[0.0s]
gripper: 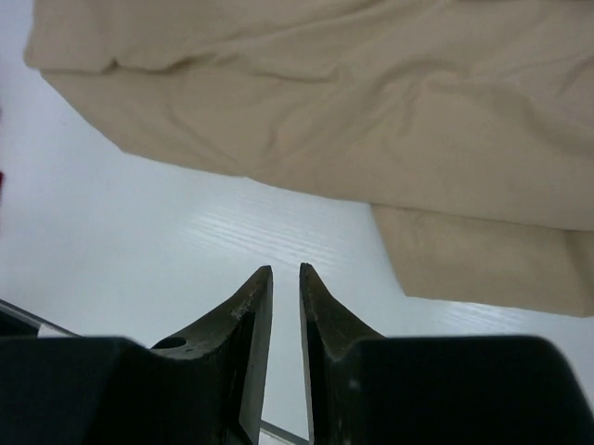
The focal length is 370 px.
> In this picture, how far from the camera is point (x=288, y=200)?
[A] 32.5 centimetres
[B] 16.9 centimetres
A
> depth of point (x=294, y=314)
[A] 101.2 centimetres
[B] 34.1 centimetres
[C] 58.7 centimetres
B
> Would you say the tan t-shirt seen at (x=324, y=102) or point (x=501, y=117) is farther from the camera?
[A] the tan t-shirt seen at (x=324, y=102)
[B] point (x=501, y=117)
A
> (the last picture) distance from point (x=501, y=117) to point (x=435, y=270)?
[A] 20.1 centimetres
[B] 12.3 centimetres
B
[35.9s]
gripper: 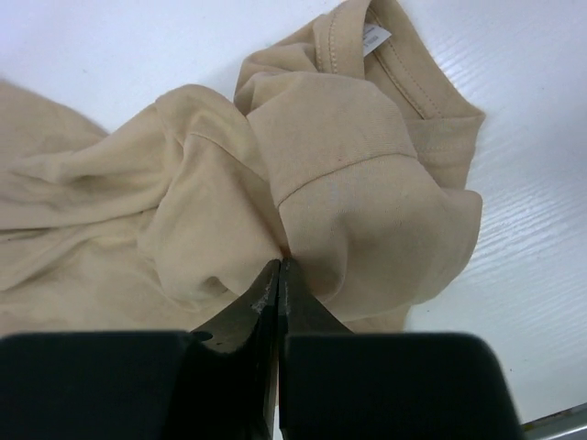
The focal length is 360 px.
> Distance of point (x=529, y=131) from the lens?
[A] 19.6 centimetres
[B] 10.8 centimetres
A
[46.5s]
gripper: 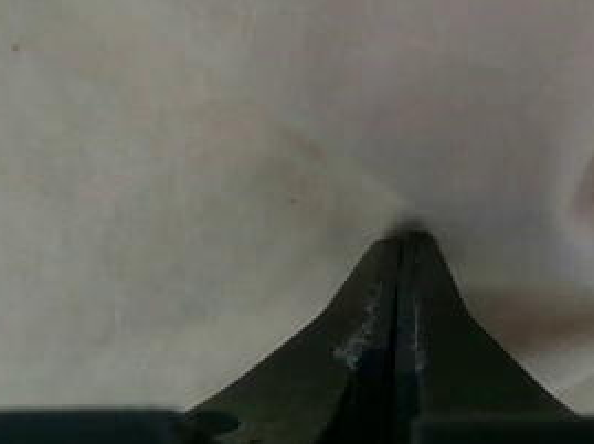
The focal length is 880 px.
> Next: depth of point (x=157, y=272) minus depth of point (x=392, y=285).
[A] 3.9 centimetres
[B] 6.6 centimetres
A
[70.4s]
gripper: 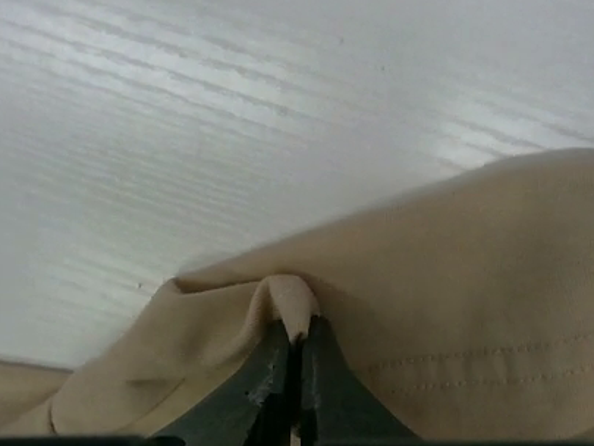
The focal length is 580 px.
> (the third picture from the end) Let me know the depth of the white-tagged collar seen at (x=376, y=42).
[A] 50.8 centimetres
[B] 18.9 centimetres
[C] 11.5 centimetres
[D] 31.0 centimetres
B
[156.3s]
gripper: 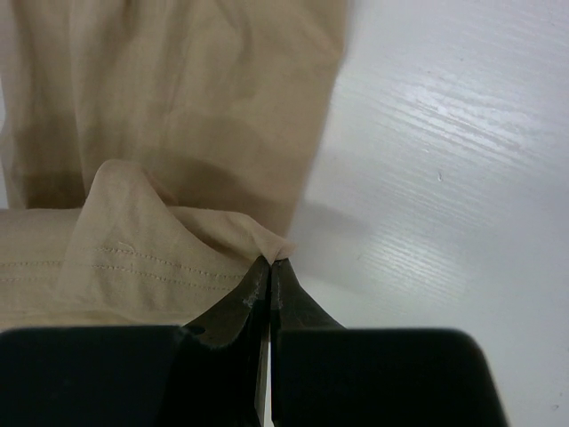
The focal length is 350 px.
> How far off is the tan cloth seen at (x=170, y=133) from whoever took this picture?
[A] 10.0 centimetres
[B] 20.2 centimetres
B
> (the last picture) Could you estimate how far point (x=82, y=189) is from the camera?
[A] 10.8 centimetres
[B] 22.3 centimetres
B
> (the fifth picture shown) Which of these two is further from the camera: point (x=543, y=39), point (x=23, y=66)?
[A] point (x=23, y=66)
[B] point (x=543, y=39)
A
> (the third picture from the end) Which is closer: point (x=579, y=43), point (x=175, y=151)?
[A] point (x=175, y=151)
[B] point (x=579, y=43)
B
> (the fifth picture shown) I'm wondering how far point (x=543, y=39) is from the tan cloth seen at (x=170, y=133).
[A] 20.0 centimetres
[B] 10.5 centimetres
A
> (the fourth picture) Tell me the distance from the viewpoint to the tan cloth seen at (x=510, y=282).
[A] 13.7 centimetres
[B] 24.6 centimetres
A
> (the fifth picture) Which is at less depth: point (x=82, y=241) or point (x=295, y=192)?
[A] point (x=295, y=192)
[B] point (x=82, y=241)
B
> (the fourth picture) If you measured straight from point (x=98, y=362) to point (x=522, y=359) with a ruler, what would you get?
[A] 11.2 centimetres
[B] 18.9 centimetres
A
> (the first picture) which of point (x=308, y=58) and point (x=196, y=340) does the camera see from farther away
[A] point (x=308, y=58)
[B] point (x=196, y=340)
A
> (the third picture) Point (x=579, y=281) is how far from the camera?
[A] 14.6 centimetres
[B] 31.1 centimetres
A
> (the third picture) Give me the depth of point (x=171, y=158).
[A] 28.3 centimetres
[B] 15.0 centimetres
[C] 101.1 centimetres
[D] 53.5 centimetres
B
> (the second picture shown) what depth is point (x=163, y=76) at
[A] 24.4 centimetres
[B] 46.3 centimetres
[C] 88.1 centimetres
A
